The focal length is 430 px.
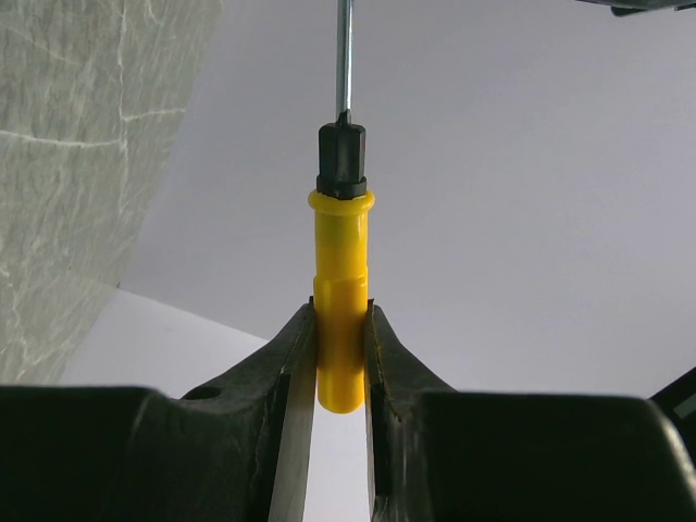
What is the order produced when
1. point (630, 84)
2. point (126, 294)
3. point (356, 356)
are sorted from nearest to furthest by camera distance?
point (356, 356)
point (630, 84)
point (126, 294)

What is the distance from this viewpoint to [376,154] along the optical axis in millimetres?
682

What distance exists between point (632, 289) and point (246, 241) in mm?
723

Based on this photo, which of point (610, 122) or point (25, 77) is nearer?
point (25, 77)

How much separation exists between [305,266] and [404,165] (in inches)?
10.17

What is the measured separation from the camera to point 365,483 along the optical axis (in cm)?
72.5

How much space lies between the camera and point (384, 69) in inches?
24.43

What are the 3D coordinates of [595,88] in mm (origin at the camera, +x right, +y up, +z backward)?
(349, 248, -619)

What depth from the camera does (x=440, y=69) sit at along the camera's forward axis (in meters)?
0.621

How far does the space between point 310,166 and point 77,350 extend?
44.4 cm

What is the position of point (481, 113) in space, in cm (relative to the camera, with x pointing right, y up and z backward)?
(19.0, 22.1, -65.0)

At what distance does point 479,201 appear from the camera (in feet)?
2.347

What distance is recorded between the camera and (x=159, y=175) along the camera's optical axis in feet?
2.178

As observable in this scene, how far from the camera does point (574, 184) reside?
0.696m

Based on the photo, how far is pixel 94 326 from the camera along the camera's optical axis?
68.8cm

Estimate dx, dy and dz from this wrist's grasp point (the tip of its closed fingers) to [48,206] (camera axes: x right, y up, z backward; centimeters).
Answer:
(-18.4, 5.1, -11.1)

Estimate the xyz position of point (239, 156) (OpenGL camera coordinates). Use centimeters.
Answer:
(-18.7, 16.4, -68.3)

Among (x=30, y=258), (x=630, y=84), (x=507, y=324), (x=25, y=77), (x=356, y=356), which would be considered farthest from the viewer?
(x=507, y=324)

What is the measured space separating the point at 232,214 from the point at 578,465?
2.443ft

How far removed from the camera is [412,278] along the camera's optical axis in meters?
0.797

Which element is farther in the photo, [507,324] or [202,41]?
[507,324]

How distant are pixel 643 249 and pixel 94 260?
84.7 centimetres

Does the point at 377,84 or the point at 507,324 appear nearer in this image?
the point at 377,84

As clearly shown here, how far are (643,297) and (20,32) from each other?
3.113ft

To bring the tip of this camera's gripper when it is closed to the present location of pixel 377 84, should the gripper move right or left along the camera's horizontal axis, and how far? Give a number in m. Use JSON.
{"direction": "right", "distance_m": 0.037}

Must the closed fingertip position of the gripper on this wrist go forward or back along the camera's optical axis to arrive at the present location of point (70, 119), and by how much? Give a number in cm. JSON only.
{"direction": "forward", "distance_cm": 8.7}

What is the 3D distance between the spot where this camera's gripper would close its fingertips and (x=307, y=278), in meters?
0.661
